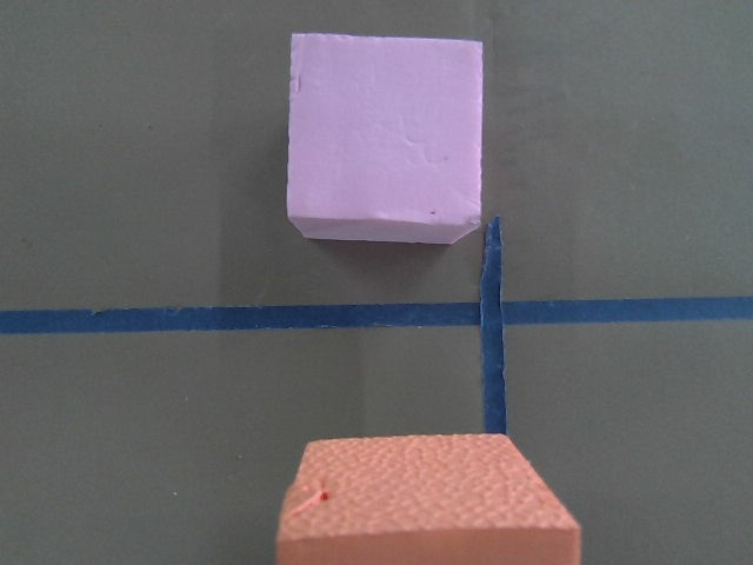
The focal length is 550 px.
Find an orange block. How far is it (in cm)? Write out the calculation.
Position in the image: (404, 499)
Edges: (285, 499), (557, 499)
Size in the image = 557 − 285 = 272 px
Real size ≈ 5.6 cm
Depth = focal length × real size / size in the image = 550 × 5.6 / 272 = 11.3 cm
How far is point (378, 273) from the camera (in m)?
0.23
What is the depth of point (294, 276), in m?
0.23
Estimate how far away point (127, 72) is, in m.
0.23
